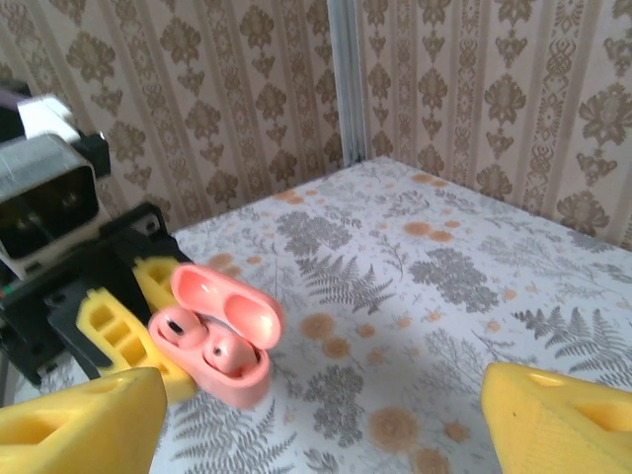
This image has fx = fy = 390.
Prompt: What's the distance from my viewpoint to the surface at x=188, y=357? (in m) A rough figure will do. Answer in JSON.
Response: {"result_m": 0.16}

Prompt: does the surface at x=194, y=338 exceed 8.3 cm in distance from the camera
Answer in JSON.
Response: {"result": true}

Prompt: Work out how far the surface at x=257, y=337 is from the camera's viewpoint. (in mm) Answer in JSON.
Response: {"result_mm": 163}

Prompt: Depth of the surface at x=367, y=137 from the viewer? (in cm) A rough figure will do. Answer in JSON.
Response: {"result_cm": 89}

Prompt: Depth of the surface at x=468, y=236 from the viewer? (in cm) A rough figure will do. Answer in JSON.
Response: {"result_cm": 56}

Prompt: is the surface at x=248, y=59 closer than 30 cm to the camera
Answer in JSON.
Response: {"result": false}

